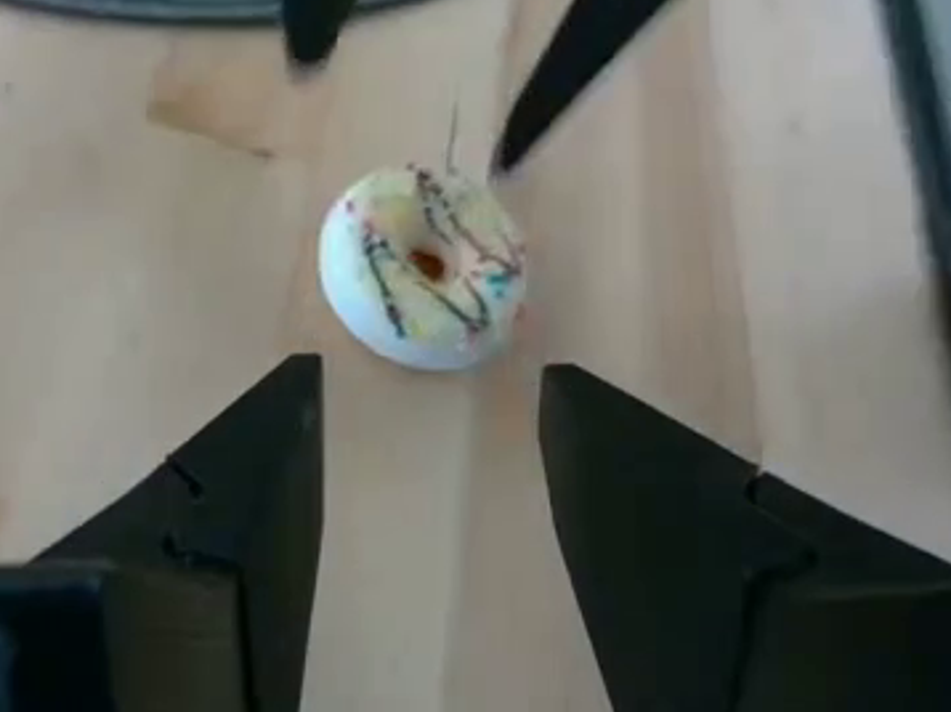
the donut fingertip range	8.5cm
